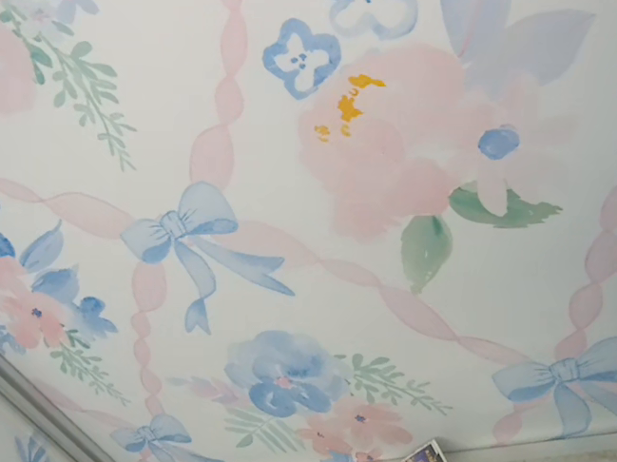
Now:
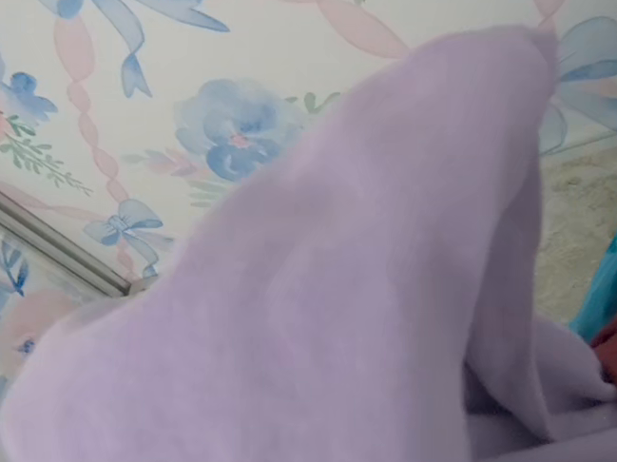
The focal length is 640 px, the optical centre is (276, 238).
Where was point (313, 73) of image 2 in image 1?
[364, 339]
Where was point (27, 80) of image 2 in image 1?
[96, 304]
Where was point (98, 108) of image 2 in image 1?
[156, 336]
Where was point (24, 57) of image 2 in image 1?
[99, 286]
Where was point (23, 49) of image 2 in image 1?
[100, 280]
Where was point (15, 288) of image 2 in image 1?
out of view
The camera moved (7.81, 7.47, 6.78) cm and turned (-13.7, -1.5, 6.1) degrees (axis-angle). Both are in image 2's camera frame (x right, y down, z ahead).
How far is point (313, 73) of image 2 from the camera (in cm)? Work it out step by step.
Match in image 1: (364, 339)
Lens distortion: small, but non-square pixels can throw off triangulation
Depth ≈ 61.1 cm
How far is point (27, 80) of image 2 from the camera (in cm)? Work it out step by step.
Match in image 1: (96, 304)
Lens distortion: small, but non-square pixels can throw off triangulation
Depth ≈ 70.0 cm
